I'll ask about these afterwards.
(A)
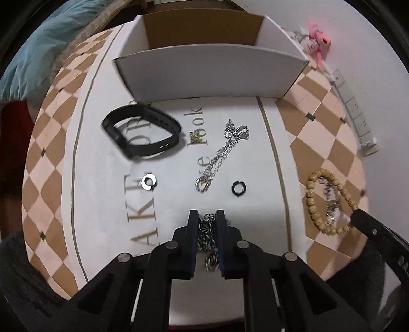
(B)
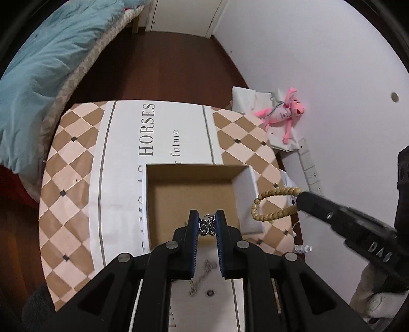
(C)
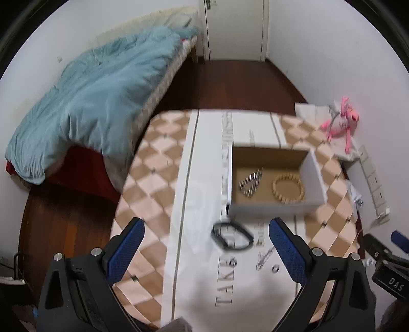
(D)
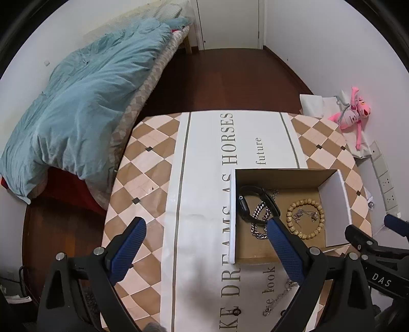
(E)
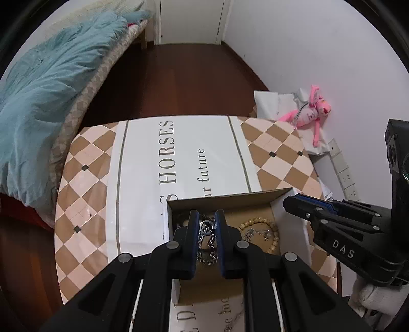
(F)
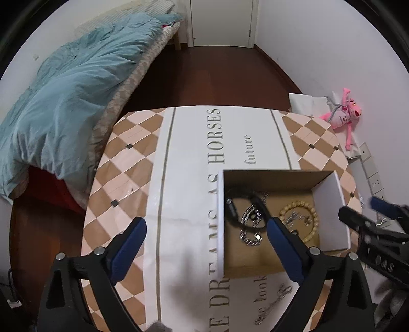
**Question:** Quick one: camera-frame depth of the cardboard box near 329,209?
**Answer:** ~182 millimetres

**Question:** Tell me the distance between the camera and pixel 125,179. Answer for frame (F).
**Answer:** ~257 millimetres

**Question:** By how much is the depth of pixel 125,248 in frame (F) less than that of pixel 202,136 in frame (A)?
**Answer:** 76 millimetres

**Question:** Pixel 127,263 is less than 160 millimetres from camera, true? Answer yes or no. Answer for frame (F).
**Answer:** yes

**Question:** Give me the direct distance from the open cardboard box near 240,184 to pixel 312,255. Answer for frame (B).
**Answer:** ~844 millimetres

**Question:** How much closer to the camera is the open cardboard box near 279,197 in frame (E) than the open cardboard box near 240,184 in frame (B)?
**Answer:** 63 millimetres

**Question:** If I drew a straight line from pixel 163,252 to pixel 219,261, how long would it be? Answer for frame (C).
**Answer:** ~104 millimetres

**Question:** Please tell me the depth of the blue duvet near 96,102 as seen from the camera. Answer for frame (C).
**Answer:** ~333 millimetres

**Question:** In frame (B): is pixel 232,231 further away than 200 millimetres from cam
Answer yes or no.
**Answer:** no

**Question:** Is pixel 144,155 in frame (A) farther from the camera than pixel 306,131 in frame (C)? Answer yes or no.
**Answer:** no

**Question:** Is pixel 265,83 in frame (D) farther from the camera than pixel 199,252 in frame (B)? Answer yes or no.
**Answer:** yes

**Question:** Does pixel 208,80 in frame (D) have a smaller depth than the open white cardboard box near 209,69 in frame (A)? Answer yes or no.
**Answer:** no

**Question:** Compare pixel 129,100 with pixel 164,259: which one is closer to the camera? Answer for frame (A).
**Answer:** pixel 164,259

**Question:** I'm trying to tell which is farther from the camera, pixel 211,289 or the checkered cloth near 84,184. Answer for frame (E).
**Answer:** the checkered cloth near 84,184

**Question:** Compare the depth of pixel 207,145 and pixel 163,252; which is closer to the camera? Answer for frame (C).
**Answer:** pixel 163,252

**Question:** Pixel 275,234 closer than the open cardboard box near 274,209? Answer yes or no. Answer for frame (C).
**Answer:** yes

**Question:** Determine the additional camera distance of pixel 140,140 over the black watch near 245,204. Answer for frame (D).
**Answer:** ~127 millimetres

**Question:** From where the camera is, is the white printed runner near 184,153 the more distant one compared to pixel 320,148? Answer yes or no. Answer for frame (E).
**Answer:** no

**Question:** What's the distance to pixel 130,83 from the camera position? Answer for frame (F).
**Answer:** ~462 millimetres

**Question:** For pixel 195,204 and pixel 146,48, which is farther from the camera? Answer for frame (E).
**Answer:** pixel 146,48

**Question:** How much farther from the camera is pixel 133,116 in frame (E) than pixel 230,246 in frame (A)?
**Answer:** 821 millimetres

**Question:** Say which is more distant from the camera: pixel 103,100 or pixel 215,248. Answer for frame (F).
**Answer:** pixel 103,100

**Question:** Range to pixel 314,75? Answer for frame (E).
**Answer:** ~606 millimetres

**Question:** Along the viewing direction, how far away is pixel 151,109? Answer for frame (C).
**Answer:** ~571 millimetres

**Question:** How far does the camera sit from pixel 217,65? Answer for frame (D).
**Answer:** ~1416 millimetres

